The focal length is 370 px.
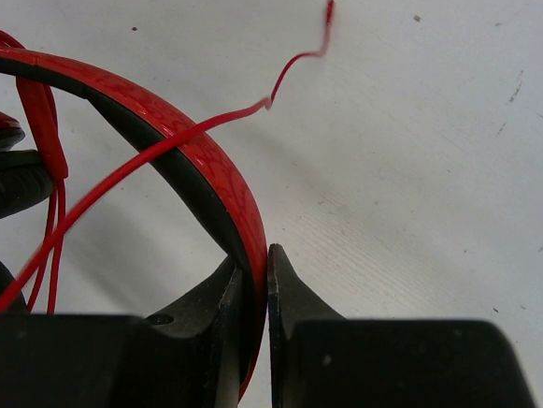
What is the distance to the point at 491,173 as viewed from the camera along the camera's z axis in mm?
310

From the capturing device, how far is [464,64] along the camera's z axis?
0.330 m

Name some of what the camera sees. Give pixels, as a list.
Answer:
- thin red cord [163, 142]
- glossy red band [208, 169]

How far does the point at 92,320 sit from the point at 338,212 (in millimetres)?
288

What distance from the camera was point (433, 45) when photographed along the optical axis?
1.101 feet

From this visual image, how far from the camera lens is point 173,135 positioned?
0.347ft

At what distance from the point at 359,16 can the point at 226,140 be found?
0.567 ft

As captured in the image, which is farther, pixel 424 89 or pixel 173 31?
pixel 173 31

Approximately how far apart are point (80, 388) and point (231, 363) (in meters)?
0.071

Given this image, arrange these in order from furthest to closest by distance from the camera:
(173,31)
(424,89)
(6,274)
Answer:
(173,31), (424,89), (6,274)

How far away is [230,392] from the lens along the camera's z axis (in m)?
0.097

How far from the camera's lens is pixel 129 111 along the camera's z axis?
10.5 centimetres

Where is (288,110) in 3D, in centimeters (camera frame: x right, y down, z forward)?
(1.5, -8.4, 33.1)

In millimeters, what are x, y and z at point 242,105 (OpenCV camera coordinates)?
(-26, -90, 335)

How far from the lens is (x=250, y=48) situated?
0.346 metres

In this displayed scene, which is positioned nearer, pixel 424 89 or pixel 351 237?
pixel 351 237

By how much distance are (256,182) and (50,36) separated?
0.831 feet

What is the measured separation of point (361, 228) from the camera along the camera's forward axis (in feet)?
1.008
